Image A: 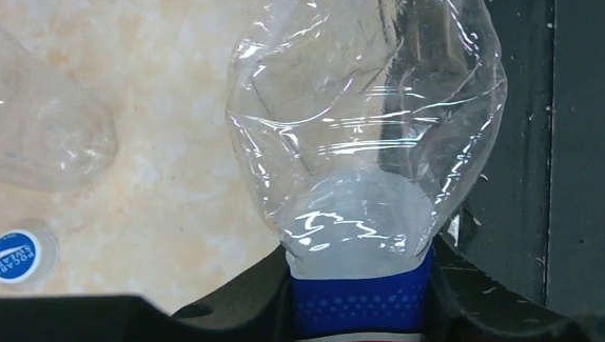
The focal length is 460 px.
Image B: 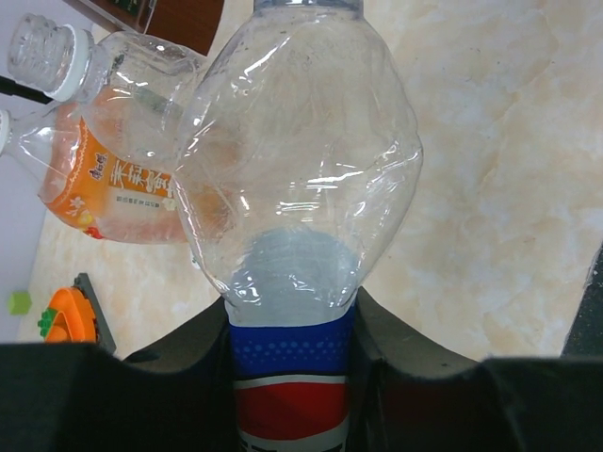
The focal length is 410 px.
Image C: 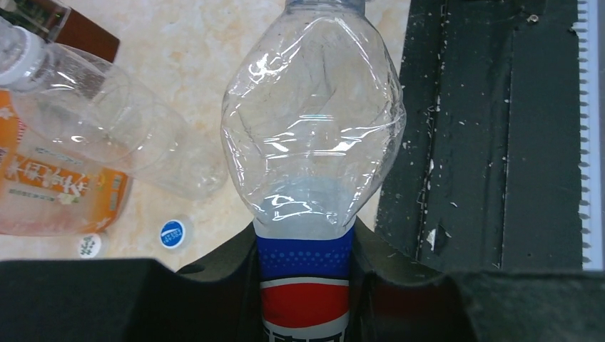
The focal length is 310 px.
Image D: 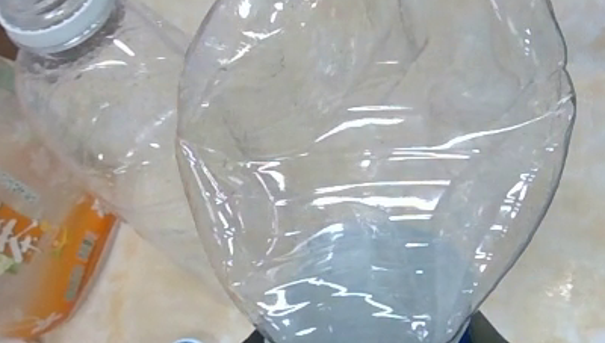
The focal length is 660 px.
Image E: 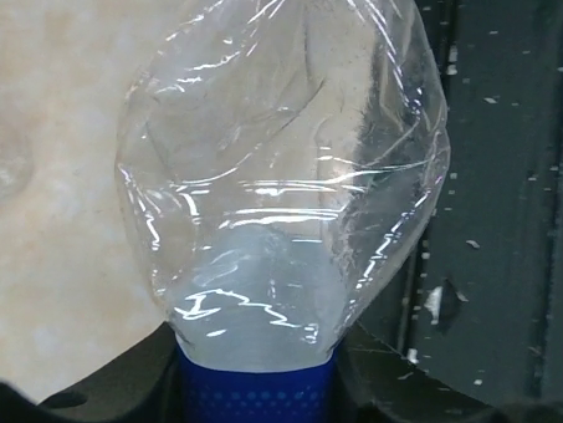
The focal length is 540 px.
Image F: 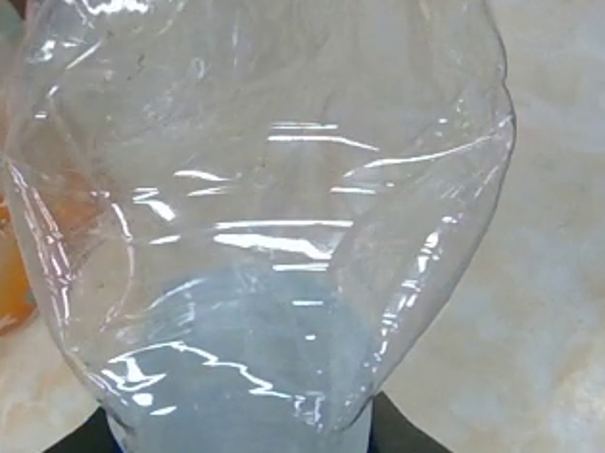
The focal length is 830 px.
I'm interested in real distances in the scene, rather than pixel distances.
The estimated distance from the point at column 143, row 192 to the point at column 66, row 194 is 0.009 m.
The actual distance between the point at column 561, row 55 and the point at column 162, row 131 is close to 0.322 m.
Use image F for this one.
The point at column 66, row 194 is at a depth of 0.091 m.
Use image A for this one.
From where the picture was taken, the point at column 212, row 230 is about 0.273 m away.
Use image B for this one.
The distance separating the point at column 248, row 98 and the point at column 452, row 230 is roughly 0.198 m.
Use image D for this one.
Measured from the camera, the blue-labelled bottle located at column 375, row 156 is 0.092 m away.
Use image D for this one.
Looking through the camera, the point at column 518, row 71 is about 0.094 m away.
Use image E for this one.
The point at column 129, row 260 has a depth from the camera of 0.253 m.
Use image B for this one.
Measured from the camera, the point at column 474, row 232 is 0.244 m away.
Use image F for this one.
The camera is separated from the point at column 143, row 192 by 0.092 m.
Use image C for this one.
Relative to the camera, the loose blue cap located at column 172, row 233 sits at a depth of 0.302 m.
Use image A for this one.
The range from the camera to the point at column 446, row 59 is 0.089 m.
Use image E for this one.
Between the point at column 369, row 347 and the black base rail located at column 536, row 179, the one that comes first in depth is the point at column 369, row 347.
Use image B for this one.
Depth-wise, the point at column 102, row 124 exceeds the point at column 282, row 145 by 0.096 m.
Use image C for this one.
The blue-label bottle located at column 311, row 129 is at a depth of 0.092 m.
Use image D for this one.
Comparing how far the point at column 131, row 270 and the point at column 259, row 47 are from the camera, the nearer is the point at column 259, row 47.
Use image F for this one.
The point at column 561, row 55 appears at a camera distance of 0.379 m.
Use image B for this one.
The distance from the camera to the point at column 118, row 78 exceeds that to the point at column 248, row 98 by 0.084 m.
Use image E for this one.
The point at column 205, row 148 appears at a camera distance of 0.090 m.
